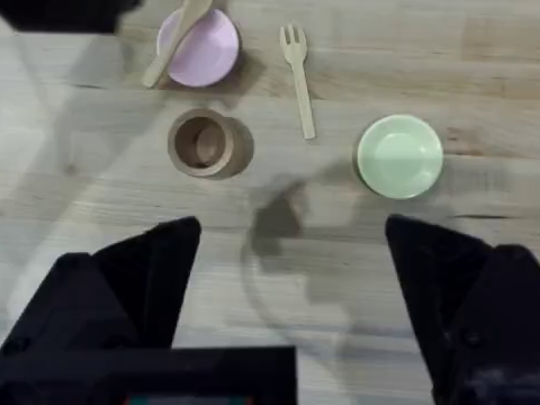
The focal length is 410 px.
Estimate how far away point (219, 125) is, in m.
0.347
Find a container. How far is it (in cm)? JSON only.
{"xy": [201, 142], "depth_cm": 39.0}
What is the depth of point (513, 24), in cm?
39.4
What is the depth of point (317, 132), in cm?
40.0
